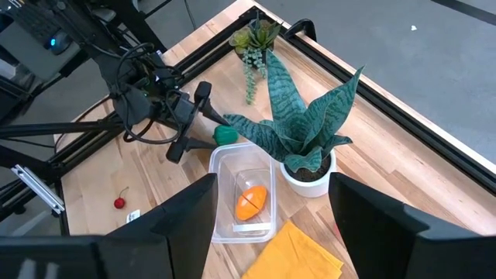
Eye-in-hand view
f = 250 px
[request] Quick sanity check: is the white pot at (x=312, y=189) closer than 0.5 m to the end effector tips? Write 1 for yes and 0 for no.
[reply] 1
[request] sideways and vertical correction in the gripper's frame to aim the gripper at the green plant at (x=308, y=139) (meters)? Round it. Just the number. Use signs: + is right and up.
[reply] 0.07, -0.07
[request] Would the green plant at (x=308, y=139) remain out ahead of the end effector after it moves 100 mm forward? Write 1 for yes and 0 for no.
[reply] 1
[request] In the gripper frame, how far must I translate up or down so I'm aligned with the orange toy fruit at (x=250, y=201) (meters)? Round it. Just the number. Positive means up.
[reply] -0.22
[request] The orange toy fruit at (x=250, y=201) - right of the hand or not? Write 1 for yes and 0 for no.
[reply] 0
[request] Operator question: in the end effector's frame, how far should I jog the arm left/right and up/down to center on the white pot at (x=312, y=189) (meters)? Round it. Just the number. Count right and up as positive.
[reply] 0.09, -0.17
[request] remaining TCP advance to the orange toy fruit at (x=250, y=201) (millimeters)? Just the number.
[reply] 305
